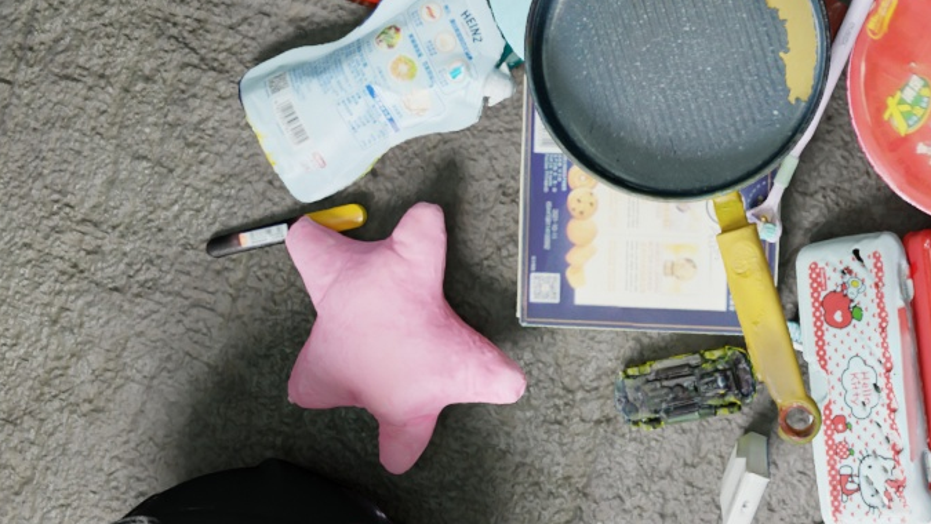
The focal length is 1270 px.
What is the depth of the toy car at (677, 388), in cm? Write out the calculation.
Edge pixels: (615, 402), (753, 374)
Actual size parallel to the image plane ≈ 10.1 cm
Size in pixels = √((753 − 615)² + (402 − 374)²) = 141 px
Depth = focal length × actual size ÷ size in pixels = 1270 × 10.1 ÷ 141 = 91.0 cm
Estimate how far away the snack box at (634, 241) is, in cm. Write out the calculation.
Edge pixels: (529, 89), (529, 326)
Actual size parallel to the image plane ≈ 16.8 cm
Size in pixels = 326 − 89 = 237 px
Depth = focal length × actual size ÷ size in pixels = 1270 × 16.8 ÷ 237 = 90.0 cm
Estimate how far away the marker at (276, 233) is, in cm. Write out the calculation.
Edge pixels: (205, 248), (367, 212)
Actual size parallel to the image plane ≈ 12.2 cm
Size in pixels = √((367 − 205)² + (248 − 212)²) = 166 px
Depth = focal length × actual size ÷ size in pixels = 1270 × 12.2 ÷ 166 = 93.3 cm
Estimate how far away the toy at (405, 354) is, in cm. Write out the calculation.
Edge pixels: (410, 207), (408, 470)
Actual size parallel to the image plane ≈ 18.7 cm
Size in pixels = √((410 − 408)² + (470 − 207)²) = 263 px
Depth = focal length × actual size ÷ size in pixels = 1270 × 18.7 ÷ 263 = 90.3 cm
